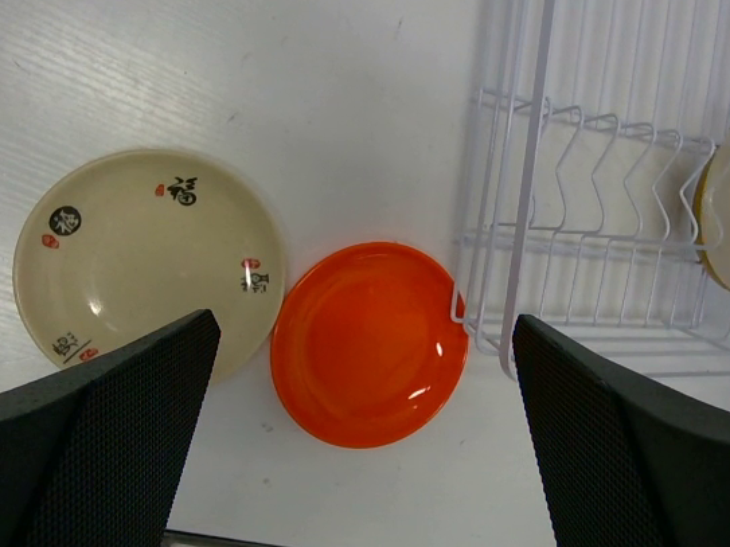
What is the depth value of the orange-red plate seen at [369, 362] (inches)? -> 15.1 in
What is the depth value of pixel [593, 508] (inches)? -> 3.7 in
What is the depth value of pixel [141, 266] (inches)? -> 12.8 in
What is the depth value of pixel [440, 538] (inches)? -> 17.1 in
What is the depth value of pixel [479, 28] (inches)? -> 15.0 in
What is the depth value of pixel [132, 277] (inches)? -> 12.8 in
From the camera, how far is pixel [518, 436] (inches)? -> 17.6 in
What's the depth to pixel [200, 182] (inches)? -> 12.9 in
